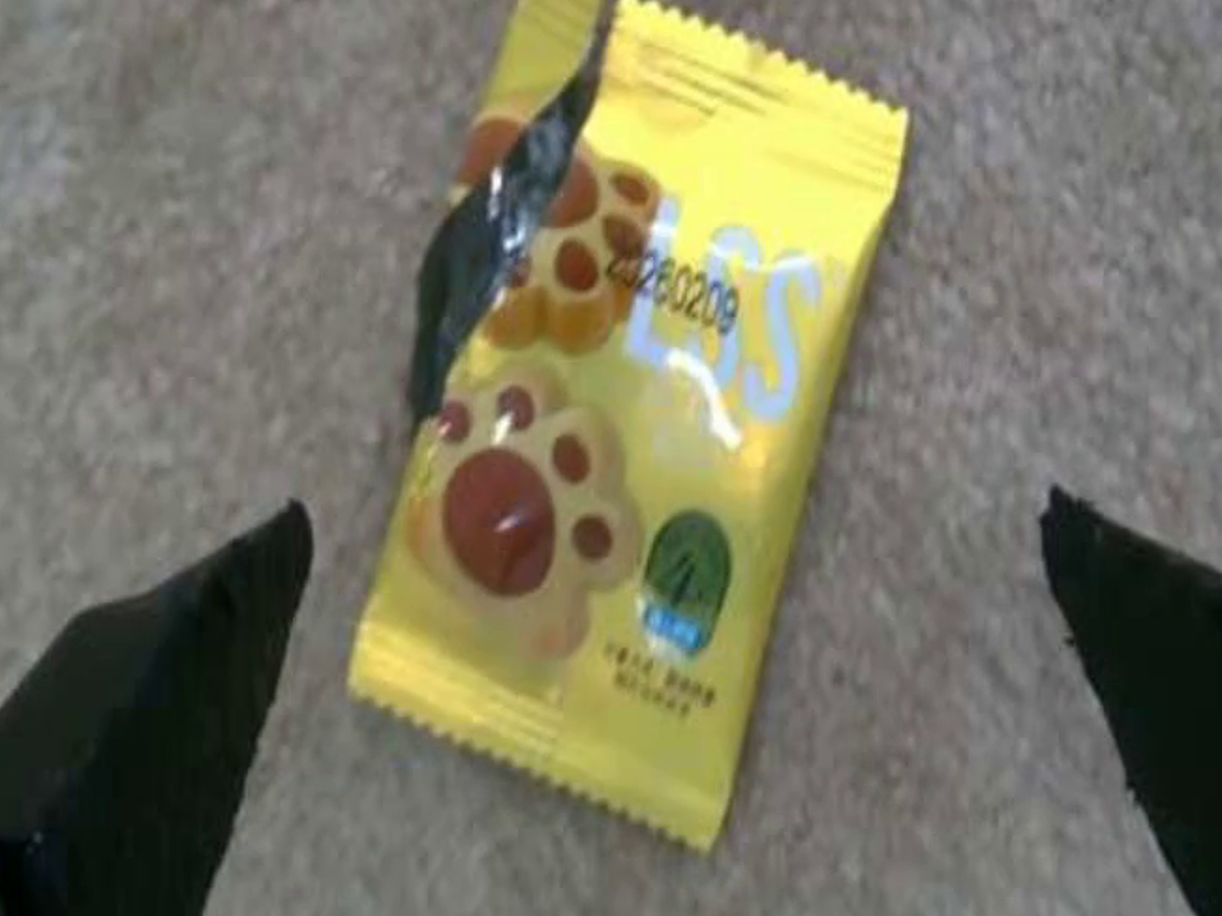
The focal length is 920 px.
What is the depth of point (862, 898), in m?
0.132
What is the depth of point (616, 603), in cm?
12.6
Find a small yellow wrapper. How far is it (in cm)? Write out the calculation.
Position in the image: (648, 410)
Edges: (415, 337), (819, 447)
Size in pixels = √((819 - 415)² + (447 - 337)²) = 419 px
Actual size ≈ 5.7 cm
Depth = focal length × actual size / size in pixels = 920 × 5.7 / 419 = 12.5 cm
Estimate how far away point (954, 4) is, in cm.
12.1
